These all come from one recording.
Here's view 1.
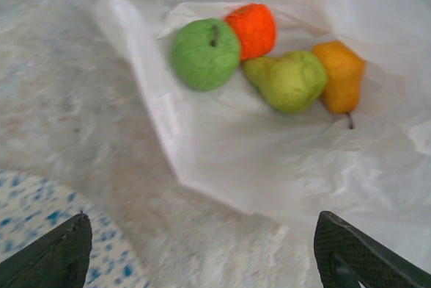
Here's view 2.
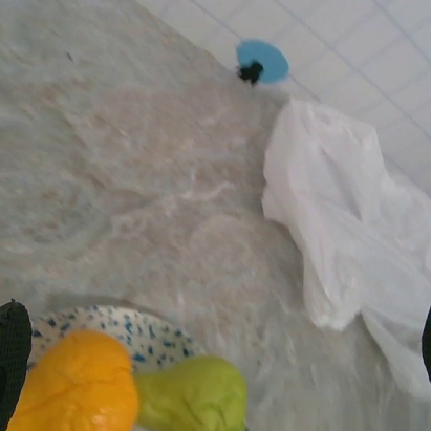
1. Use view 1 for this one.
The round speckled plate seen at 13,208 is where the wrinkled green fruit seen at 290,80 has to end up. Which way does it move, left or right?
left
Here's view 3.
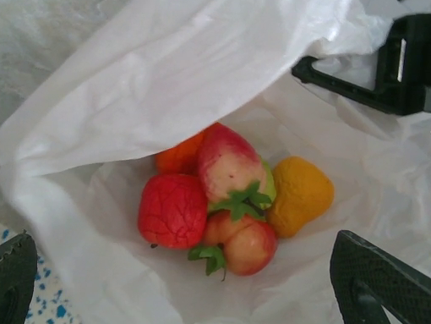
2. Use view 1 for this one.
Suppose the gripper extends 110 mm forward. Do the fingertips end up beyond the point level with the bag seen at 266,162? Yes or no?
no
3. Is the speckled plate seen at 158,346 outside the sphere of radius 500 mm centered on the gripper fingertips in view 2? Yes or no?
no
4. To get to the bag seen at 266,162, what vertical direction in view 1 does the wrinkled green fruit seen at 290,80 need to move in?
down
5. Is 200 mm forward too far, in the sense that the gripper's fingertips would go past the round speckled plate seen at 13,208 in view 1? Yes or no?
yes
